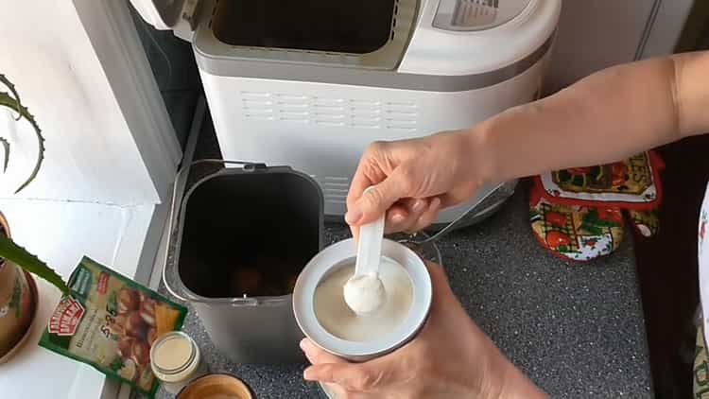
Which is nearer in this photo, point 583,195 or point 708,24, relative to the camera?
point 583,195

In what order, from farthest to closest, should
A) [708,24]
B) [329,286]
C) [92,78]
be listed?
1. [708,24]
2. [92,78]
3. [329,286]

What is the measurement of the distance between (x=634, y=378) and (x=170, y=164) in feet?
1.91

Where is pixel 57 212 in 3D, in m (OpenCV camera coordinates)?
(-0.36, 0.02, 0.87)

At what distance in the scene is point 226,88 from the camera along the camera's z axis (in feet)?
2.24

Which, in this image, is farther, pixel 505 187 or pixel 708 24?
pixel 708 24

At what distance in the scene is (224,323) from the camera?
681 mm

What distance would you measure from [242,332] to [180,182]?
23cm

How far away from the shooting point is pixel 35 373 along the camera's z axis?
76 centimetres

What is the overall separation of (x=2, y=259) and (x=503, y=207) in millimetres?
550

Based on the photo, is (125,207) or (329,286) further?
(125,207)

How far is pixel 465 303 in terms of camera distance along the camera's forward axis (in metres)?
0.80

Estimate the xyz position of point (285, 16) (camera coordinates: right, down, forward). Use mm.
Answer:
(-77, -202, 796)

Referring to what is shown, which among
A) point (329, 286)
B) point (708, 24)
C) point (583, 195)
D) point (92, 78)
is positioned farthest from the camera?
point (708, 24)

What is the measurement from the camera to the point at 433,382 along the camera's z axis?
0.59m

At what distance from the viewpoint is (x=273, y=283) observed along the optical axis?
0.78 meters

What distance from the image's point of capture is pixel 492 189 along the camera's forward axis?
0.79 metres

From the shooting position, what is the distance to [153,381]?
76cm

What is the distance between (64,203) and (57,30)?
0.27 m

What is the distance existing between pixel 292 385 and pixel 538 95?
39cm

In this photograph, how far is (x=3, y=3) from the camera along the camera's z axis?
638mm

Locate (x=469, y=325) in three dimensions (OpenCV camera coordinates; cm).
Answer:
(10, 11, 60)

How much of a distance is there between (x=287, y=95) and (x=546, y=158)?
0.81ft
